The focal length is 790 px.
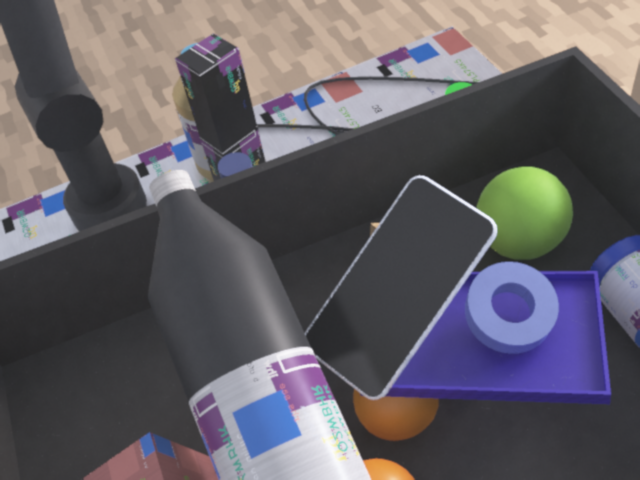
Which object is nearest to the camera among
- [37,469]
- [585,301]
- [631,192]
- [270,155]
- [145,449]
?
[145,449]

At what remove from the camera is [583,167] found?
77.7 cm

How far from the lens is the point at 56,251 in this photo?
645mm

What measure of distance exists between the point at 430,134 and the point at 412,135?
19 mm

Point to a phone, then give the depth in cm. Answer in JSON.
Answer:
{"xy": [399, 286], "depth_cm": 56.8}

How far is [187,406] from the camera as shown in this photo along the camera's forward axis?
0.67 metres

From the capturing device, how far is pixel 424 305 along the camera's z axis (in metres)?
0.56

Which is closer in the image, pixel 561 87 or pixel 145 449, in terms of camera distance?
pixel 145 449

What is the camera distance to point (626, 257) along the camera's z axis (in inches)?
25.23

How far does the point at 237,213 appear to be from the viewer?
2.282 feet

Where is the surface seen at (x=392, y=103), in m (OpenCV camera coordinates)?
(0.081, -0.153, 0.885)

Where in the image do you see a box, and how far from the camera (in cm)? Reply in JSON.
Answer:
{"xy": [220, 101], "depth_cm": 68.0}

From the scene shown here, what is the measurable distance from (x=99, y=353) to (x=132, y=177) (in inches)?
7.53

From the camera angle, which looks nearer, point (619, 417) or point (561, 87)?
point (619, 417)

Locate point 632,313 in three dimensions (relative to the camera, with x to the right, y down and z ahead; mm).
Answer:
(247, 58, 624)

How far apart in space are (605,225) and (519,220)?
12.2 cm

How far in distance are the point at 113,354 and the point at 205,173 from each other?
0.22 metres

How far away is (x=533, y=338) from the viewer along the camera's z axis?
1.855ft

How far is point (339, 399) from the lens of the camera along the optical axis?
657 millimetres
